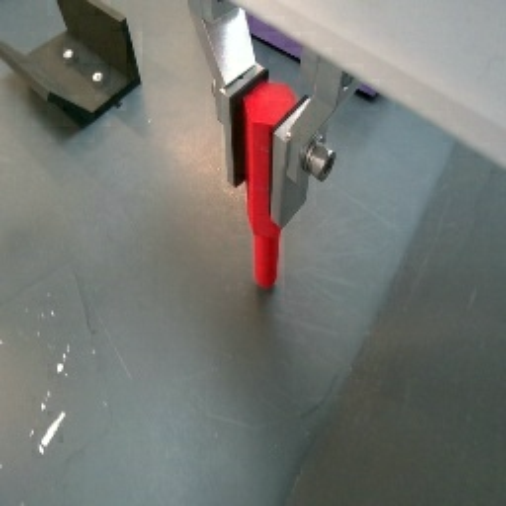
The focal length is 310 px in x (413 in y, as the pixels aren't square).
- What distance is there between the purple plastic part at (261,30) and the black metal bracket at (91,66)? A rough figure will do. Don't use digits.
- eighteen centimetres
